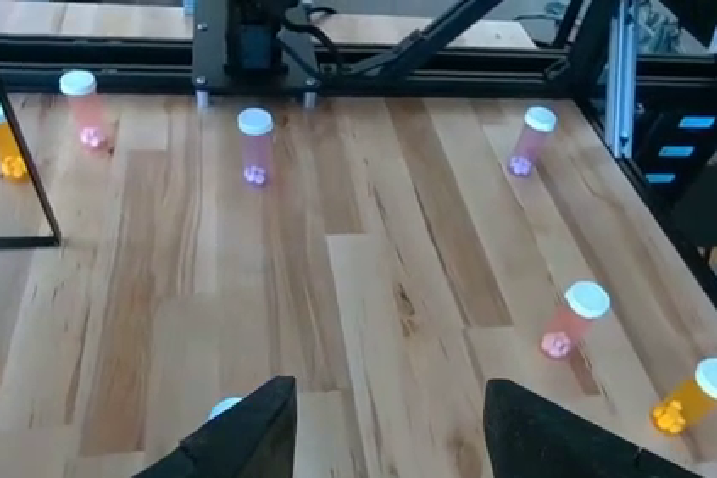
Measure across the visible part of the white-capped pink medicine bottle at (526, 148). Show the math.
Physical size ≈ 6.5 cm
Endpoints: (514, 173), (546, 109)
Size in pixels = √((546 − 514)² + (173 − 109)²) = 72 px
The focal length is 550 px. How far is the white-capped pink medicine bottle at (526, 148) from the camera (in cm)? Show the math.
Distance = focal length × physical size / size in pixels = 550 × 6.5 / 72 = 49.7 cm
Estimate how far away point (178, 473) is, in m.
0.066
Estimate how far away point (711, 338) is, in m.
0.434
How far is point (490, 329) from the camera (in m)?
0.414
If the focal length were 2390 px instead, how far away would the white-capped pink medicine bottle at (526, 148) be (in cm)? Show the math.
Distance = focal length × physical size / size in pixels = 2390 × 6.5 / 72 = 215.8 cm
